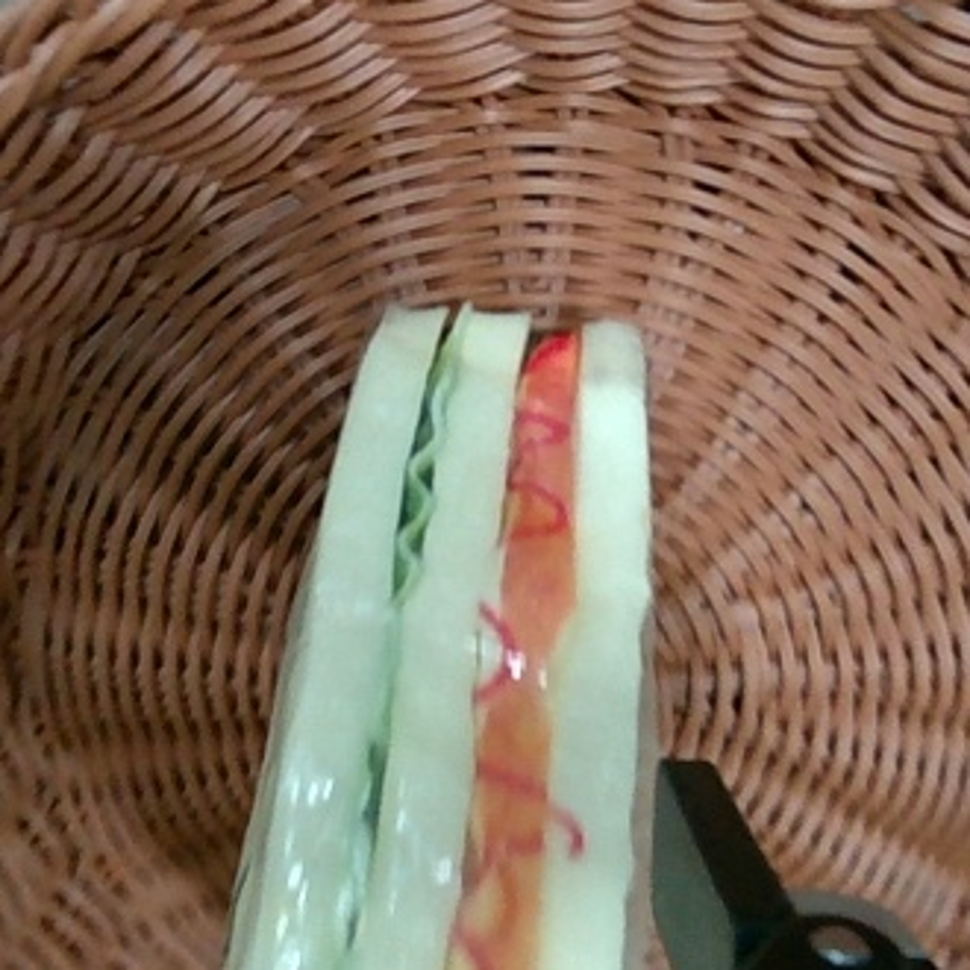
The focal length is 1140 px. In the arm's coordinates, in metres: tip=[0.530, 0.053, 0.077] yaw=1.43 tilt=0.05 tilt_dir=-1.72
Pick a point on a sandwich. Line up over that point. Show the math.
Sandwich: at (448, 721)
Going straight down, the gripper lands at: (329, 777)
Offset right in the image ≈ 0.018 m
Offset up in the image ≈ 0.009 m
Image right, in the arm's axes = (cos(yaw), sin(yaw)) = (cos(1.43), sin(1.43)) = (0.140, 0.990)
Image up, in the arm's axes = (-sin(yaw), cos(yaw)) = (-0.990, 0.140)
Move = offset right × image right + offset up × image up = 0.018 × (0.140, 0.990) + 0.009 × (-0.990, 0.140) = (-0.006, 0.019) m
Goal = tip + move = (0.530, 0.053) + (-0.006, 0.019) = (0.524, 0.072) m
Distance to move = √((-0.006)² + 0.019²) = 0.01992 m
Lined up before moving (within 0.02 m)? 0.01992 < 0.02, so yes
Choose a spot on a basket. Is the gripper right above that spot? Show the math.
Basket: at (54, 457)
Going straight down, the gripper lands at: (329, 777)
Offset right in the image ≈ -0.063 m
Offset up in the image ≈ 0.031 m
Image right, in the arm's axes = (cos(yaw), sin(yaw)) = (cos(1.43), sin(1.43)) = (0.140, 0.990)
Image up, in the arm's axes = (-sin(yaw), cos(yaw)) = (-0.990, 0.140)
Move = offset right × image right + offset up × image up = -0.063 × (0.140, 0.990) + 0.031 × (-0.990, 0.140) = (-0.040, -0.058) m
Goal = tip + move = (0.530, 0.053) + (-0.040, -0.058) = (0.490, -0.005) m
Distance to move = √((-0.040)² + (-0.058)²) = 0.070 m
Lined up (within 0.02 m)? 0.070 ≥ 0.02, so no
